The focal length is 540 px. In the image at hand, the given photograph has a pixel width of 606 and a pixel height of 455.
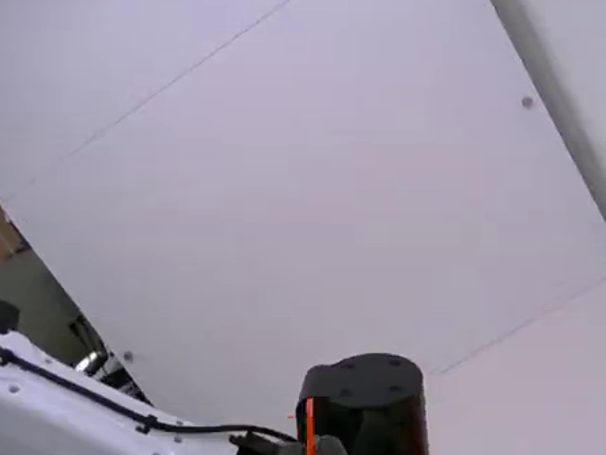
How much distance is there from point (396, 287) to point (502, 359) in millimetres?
189

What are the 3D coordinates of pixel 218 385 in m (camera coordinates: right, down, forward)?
(-0.137, 0.255, 0.846)

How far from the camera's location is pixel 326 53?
766 mm

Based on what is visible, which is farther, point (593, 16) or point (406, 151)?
point (406, 151)

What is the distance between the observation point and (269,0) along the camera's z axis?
29.79 inches

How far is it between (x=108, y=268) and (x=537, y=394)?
25.15 inches

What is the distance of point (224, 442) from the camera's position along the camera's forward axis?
333 millimetres

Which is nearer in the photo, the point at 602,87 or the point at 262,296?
the point at 602,87

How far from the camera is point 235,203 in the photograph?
79.9cm

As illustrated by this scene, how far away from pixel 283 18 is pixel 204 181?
0.828ft

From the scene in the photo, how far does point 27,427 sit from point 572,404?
1.894ft

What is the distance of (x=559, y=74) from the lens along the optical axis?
758 mm

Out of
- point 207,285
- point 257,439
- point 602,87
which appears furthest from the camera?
point 207,285

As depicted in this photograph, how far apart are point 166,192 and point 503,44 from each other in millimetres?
526

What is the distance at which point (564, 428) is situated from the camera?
22.93 inches

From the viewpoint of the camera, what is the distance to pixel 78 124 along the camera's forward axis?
787mm

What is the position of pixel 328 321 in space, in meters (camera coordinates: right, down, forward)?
(0.039, 0.147, 0.823)

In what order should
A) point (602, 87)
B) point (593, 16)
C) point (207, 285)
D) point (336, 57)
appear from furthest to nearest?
point (207, 285) → point (336, 57) → point (602, 87) → point (593, 16)

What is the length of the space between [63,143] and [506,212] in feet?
2.169

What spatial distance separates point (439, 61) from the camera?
0.767m

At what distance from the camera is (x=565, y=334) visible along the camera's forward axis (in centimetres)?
74.0

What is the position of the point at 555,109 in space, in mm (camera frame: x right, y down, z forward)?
(370, -172, 790)

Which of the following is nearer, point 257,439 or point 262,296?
point 257,439
